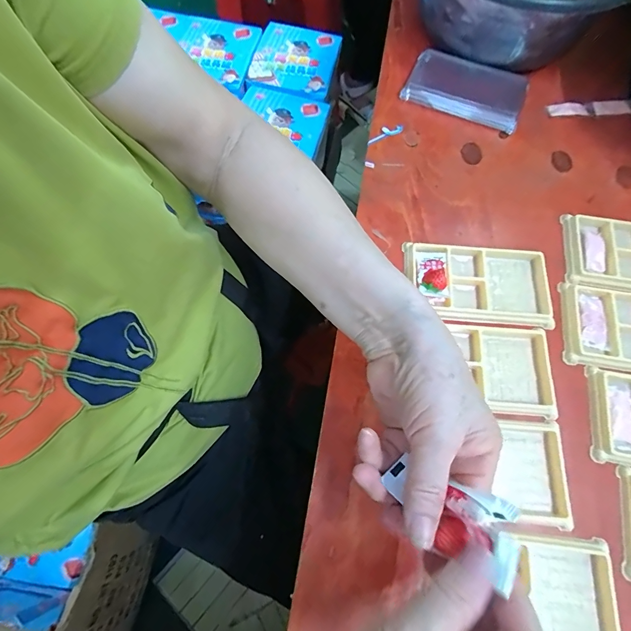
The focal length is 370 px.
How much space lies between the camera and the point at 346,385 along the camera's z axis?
0.33 meters

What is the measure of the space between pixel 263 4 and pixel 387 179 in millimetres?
906

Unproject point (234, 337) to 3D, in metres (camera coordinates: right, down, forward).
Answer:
(-0.080, 0.022, 0.363)

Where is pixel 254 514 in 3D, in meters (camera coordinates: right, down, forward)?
(-0.073, 0.240, 0.446)

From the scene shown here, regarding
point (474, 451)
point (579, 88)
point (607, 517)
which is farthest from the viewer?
point (579, 88)

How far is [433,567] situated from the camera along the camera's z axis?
0.21 meters

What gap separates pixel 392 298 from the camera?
0.788ft

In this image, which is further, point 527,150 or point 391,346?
point 527,150

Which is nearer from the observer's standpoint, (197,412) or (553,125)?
(197,412)

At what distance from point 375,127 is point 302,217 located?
237mm

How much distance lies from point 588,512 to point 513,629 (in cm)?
17.7

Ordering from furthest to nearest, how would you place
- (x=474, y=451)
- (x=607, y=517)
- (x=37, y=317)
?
(x=607, y=517) → (x=474, y=451) → (x=37, y=317)

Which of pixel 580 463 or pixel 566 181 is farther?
pixel 566 181

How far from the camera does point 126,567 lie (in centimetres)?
66.6

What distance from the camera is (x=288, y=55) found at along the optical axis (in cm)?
66.1

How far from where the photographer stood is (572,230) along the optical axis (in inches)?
14.75

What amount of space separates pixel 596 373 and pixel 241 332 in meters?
0.33

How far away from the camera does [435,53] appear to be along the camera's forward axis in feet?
1.47

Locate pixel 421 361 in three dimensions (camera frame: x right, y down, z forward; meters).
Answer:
(0.063, 0.027, 0.219)

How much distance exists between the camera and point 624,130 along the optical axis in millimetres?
430

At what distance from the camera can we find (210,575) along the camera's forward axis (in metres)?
0.78

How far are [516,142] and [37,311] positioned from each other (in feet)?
1.59
